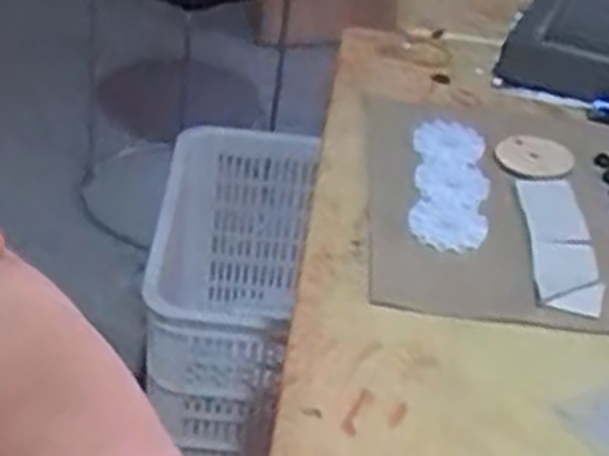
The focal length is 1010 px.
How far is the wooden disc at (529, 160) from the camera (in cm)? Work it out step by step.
Opposite edges: (493, 153), (574, 162)
Physical size ≈ 4.7 cm
Size in the image = √((574 - 493)² + (162 - 153)²) = 81 px
Distance = focal length × physical size / size in the image = 1010 × 4.7 / 81 = 58.6 cm
